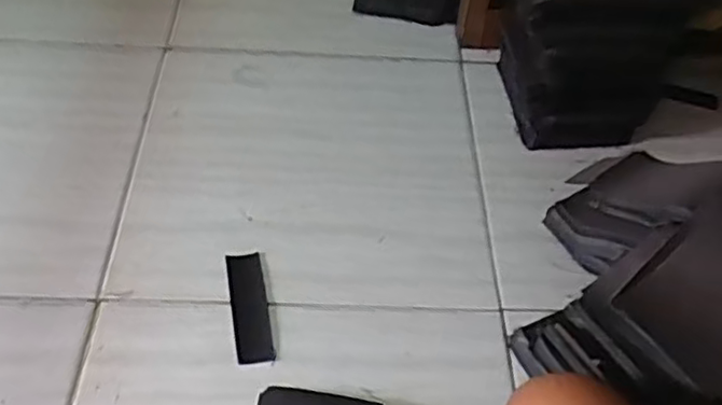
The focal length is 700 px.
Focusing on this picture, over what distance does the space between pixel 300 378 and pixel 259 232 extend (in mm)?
172

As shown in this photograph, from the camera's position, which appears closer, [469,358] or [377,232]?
[469,358]

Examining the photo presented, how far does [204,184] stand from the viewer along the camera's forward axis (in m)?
0.788

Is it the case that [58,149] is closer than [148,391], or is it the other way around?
[148,391]

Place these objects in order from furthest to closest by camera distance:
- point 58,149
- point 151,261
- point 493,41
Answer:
point 493,41 → point 58,149 → point 151,261

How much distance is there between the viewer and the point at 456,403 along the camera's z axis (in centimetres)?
63.4

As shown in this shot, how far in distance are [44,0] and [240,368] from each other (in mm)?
656

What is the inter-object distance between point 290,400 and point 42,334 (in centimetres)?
23.9

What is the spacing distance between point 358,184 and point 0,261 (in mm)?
378

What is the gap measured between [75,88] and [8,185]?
159 millimetres

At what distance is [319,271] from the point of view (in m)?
0.719

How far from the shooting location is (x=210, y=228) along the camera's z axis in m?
0.746

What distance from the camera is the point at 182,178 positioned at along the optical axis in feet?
2.604

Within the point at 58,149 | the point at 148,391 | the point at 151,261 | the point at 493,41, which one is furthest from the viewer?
the point at 493,41

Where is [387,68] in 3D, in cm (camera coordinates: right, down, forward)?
(3.6, -18.1, 94.9)

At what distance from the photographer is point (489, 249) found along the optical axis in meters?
0.751

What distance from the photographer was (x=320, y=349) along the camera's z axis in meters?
0.658

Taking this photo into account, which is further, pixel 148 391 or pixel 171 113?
pixel 171 113

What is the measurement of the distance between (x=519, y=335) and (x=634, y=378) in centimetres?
10.7

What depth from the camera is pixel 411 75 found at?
3.068ft

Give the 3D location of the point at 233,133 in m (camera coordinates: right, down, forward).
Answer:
(-0.154, -0.084, 0.846)

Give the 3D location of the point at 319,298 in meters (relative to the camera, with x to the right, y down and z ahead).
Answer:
(-0.041, 0.096, 0.699)

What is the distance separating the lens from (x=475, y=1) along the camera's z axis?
92.0cm
